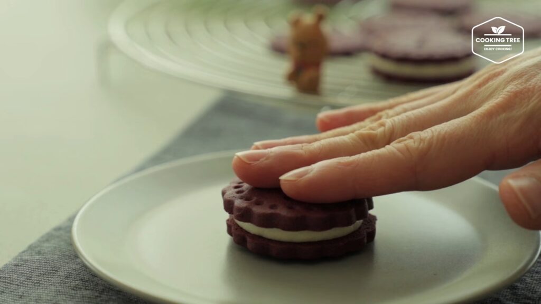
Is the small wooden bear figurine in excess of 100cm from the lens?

no

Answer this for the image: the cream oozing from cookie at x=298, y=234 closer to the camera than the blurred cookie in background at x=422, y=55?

yes

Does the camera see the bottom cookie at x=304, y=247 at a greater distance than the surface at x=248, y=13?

no

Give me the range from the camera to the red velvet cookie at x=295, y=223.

37.3cm

